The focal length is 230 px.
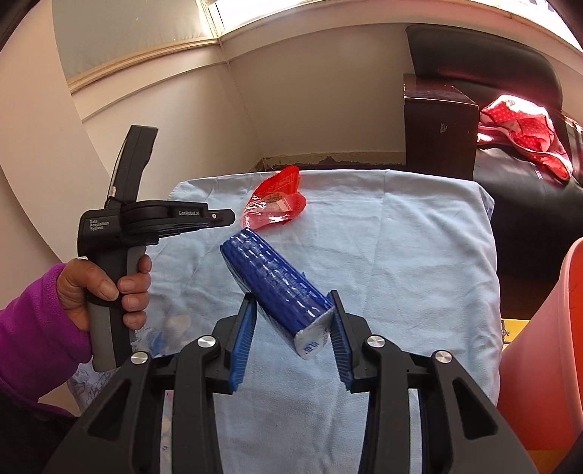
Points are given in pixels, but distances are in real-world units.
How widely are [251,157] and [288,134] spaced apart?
28.5 cm

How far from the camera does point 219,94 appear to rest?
1098mm

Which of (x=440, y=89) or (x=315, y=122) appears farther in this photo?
(x=315, y=122)

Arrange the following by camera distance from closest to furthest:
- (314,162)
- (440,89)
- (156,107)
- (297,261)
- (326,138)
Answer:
1. (297,261)
2. (440,89)
3. (156,107)
4. (326,138)
5. (314,162)

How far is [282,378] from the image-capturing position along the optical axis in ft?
0.498

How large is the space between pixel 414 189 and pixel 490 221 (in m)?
0.120

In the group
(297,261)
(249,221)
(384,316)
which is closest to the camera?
(384,316)

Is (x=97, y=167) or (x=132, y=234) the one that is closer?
(x=132, y=234)

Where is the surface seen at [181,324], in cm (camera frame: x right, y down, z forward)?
(-11.5, 9.1, 21.1)

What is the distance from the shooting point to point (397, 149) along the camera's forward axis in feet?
3.817

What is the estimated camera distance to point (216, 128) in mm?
1133

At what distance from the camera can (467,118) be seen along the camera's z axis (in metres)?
0.347

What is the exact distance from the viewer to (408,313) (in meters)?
0.162

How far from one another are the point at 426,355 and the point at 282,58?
1.349 meters

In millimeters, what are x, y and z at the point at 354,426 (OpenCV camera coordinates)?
(42, 124, 110)

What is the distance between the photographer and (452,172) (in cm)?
45.0

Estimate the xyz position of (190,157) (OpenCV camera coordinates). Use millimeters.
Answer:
(-497, -394, 1022)

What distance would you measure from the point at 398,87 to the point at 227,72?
0.969 meters

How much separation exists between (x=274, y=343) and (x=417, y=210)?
0.206 meters

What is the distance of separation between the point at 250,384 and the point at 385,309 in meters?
0.124

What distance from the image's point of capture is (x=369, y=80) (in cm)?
92.7

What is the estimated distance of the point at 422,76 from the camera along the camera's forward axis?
0.671 meters

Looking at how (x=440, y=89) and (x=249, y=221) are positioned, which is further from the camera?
(x=440, y=89)
